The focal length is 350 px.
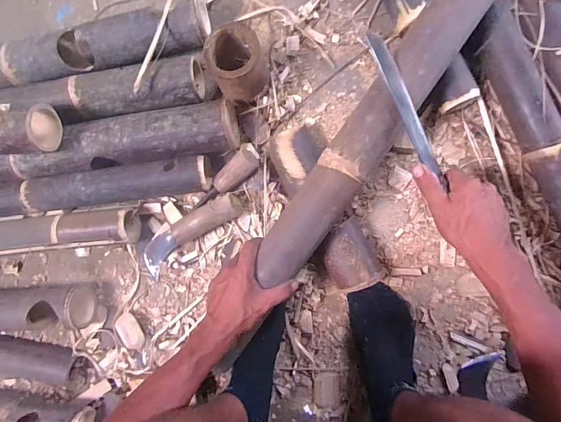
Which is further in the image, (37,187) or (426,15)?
(37,187)

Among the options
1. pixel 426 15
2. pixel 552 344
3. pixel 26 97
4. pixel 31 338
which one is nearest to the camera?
pixel 552 344

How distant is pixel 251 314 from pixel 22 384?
538 millimetres

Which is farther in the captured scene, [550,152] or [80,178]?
[80,178]

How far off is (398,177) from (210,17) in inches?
17.45

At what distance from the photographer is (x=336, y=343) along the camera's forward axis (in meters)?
0.61

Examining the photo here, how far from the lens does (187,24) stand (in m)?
0.57

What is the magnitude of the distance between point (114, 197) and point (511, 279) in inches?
22.95

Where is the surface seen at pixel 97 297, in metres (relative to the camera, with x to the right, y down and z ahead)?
(-0.344, 0.162, 0.645)

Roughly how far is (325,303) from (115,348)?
1.269 ft

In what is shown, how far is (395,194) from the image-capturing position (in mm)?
599

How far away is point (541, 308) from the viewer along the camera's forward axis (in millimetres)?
368

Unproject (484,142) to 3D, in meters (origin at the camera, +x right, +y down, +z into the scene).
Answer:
(0.330, -0.112, 0.582)

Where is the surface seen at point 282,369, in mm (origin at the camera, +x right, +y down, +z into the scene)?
(2, 276, 615)

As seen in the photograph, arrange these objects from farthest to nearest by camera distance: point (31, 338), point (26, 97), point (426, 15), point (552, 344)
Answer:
point (31, 338)
point (26, 97)
point (426, 15)
point (552, 344)

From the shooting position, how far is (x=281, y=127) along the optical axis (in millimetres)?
618

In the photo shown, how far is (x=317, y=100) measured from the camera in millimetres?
617

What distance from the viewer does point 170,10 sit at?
1.878 ft

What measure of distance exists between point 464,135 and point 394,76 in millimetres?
210

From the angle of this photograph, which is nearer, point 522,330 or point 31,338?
point 522,330

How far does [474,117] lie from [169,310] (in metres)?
0.62

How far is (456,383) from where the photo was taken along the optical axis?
1.896 feet

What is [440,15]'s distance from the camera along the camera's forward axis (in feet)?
1.52
